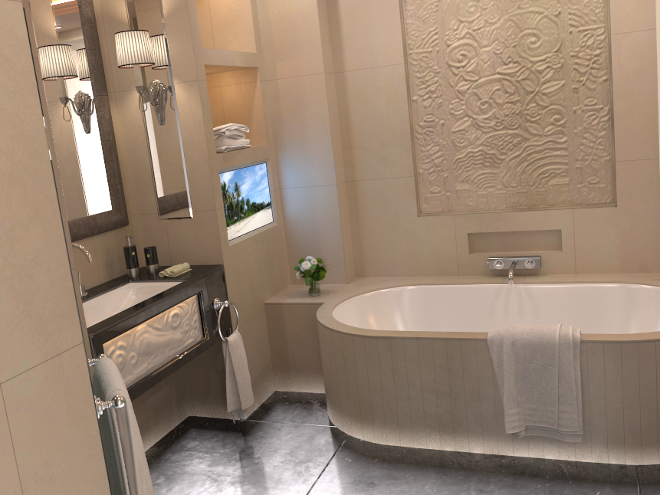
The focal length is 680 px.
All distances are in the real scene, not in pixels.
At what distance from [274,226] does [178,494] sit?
1.64 meters

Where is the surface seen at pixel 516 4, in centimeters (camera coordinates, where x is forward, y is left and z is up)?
(358, -98, 128)

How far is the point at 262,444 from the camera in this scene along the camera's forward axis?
131 inches

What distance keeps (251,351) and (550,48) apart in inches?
89.0

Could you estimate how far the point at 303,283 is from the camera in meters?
3.88

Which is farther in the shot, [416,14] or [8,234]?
[416,14]

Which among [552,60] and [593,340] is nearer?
[593,340]

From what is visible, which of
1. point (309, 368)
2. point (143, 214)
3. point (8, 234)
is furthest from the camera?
point (309, 368)

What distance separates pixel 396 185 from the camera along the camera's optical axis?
3996 millimetres

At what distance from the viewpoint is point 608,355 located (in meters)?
2.75

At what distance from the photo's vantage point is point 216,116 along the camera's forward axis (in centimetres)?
406

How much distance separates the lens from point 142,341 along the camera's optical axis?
109 inches

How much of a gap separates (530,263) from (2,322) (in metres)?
3.08

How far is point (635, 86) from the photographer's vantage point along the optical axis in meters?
3.45

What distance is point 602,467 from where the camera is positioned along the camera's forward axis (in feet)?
9.24

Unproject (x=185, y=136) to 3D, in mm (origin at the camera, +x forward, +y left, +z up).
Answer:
(3376, 720, 554)

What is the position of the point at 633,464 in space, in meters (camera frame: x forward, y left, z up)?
(2.81, -1.24, -0.89)

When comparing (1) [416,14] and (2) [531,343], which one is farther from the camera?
(1) [416,14]

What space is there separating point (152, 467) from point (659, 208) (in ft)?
9.33

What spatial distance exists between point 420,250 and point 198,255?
1.33 meters

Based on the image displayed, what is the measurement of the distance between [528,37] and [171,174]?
2.00 m

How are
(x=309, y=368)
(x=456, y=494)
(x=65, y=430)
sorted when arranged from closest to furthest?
(x=65, y=430) → (x=456, y=494) → (x=309, y=368)

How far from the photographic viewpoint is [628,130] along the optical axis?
350cm
